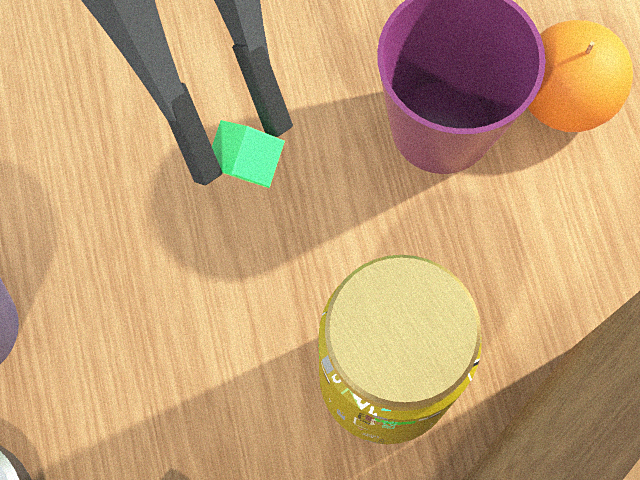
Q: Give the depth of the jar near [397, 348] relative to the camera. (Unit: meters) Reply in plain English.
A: It's about 0.445 m away.
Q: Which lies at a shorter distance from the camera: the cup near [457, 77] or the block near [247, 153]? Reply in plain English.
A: It's the block.
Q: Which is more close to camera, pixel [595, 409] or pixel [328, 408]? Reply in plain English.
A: Pixel [595, 409] is the nearer one.
